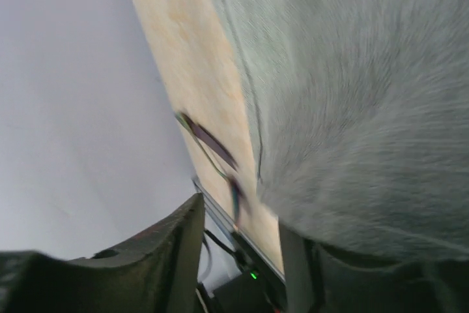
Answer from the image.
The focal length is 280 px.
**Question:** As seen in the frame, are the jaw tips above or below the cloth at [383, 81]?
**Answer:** Below

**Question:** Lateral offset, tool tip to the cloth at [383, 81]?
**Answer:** Right by 5 cm

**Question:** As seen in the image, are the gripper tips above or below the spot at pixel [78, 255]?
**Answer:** Above

